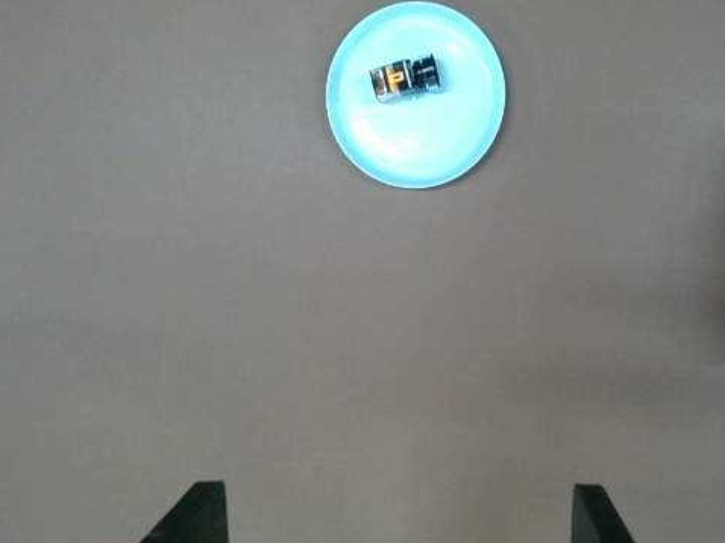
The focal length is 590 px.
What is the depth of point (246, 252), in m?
0.66
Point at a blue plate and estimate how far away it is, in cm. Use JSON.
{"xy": [417, 143], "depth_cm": 62.0}
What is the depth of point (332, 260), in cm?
65.4
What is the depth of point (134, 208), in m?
0.66
